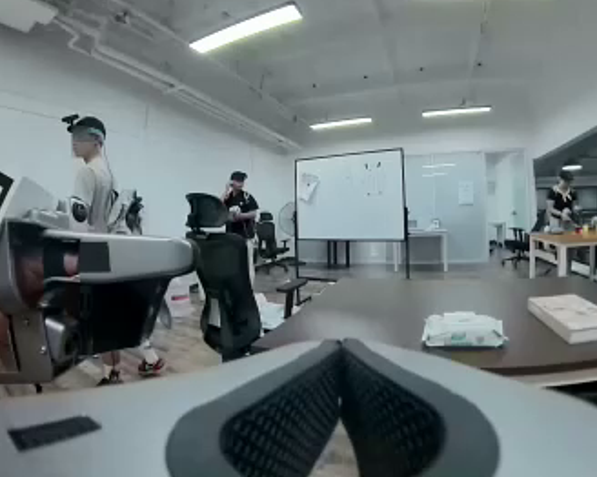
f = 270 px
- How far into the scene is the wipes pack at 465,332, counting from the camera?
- 1.9 ft
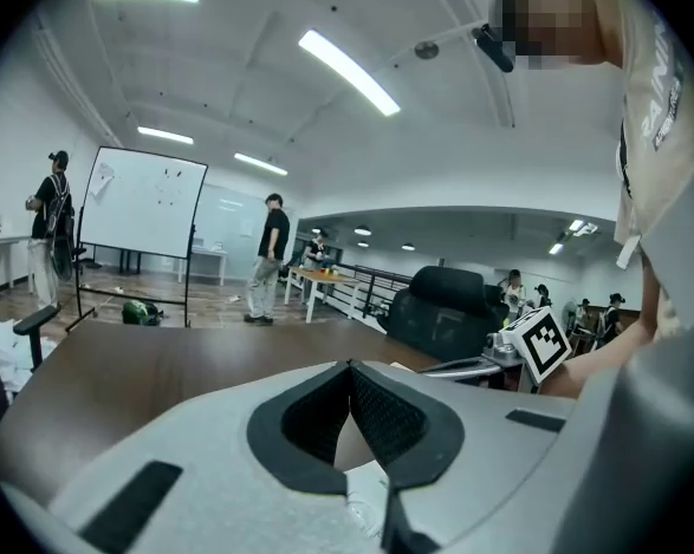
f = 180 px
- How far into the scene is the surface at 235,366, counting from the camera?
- 1.3 ft
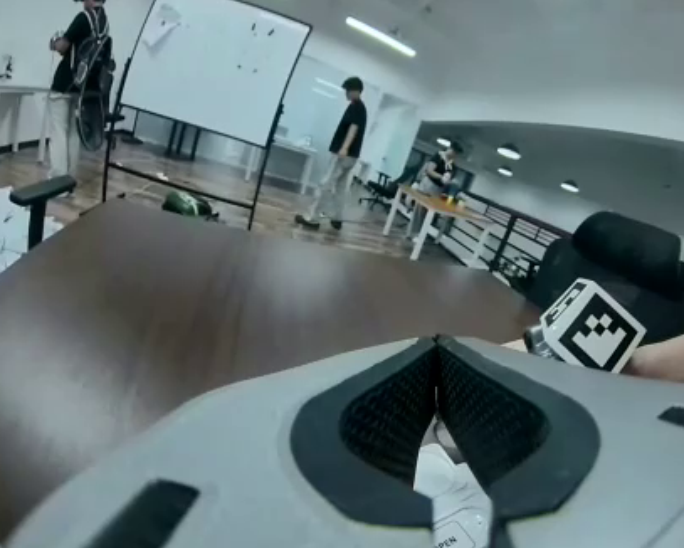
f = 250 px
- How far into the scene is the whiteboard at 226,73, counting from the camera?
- 4.5 ft
